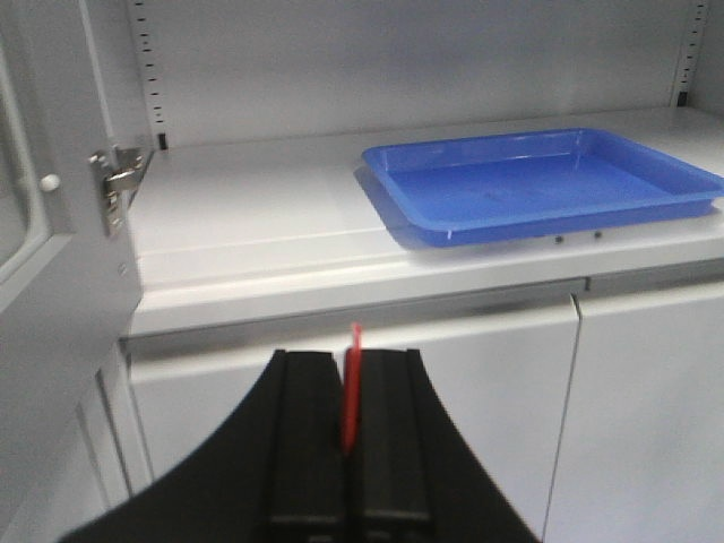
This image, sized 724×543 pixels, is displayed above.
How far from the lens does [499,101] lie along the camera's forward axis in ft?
2.97

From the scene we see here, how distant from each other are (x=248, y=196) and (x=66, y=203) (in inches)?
12.54

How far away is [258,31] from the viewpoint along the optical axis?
0.80 meters

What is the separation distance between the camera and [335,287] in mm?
476

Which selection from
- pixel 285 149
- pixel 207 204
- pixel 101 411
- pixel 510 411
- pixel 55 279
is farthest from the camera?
pixel 285 149

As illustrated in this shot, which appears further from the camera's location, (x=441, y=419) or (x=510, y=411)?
(x=510, y=411)

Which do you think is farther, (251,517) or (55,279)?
(55,279)

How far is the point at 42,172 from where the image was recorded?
0.33m

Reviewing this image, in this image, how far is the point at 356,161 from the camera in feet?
2.47

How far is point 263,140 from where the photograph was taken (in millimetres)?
862

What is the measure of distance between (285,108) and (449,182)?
31.9 centimetres

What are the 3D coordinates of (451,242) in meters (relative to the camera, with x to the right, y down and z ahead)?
(0.091, -0.004, 0.494)

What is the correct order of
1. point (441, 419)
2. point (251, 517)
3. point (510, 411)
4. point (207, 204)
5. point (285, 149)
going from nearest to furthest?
point (251, 517) < point (441, 419) < point (510, 411) < point (207, 204) < point (285, 149)

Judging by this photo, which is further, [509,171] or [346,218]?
[509,171]

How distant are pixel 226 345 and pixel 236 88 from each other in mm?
467

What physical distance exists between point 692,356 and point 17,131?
636 millimetres

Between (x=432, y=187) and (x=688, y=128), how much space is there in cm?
45.9

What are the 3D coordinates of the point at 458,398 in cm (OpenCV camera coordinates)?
(10.7, 15.0, 55.2)

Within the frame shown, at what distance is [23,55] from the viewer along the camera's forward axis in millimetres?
304

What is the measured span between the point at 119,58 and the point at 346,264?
1.327ft

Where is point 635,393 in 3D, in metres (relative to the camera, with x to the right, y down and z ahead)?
(0.303, 0.155, 0.598)

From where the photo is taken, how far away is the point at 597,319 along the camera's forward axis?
0.54 m

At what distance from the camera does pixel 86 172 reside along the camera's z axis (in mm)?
371
